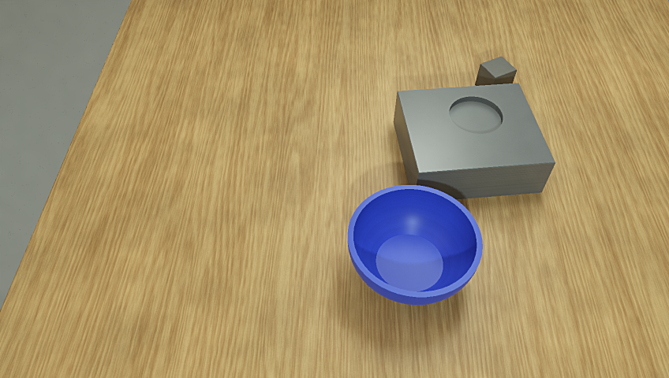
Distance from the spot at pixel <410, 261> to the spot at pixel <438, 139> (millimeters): 106
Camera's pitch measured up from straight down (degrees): 39
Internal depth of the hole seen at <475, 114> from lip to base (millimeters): 6
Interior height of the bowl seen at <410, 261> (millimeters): 34
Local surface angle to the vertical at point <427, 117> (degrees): 90
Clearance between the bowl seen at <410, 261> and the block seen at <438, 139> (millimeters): 15
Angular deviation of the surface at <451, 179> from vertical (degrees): 0
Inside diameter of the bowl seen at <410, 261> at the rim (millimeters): 88
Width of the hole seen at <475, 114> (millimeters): 46
